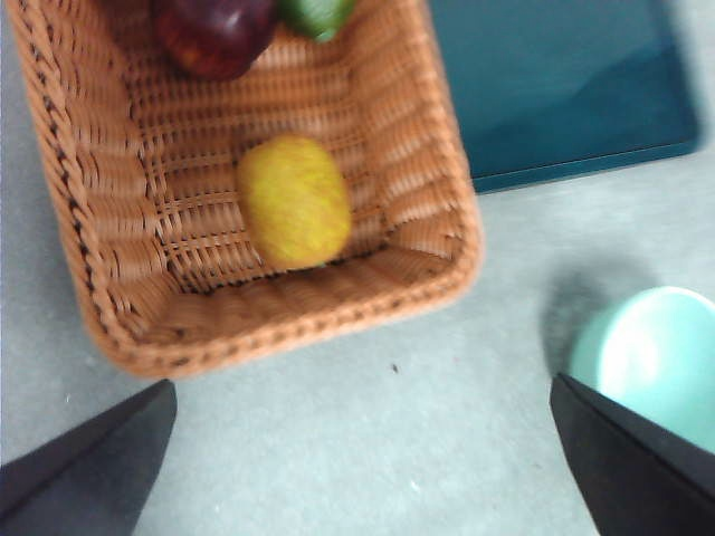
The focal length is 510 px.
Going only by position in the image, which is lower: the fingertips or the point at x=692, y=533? The point at x=692, y=533.
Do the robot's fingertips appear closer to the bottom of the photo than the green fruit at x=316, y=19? Yes.
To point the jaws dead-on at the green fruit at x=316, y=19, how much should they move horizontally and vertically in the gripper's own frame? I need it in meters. Left 0.028 meters, then up 0.101 meters.
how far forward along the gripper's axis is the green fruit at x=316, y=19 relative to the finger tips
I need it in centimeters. 20.2 centimeters.
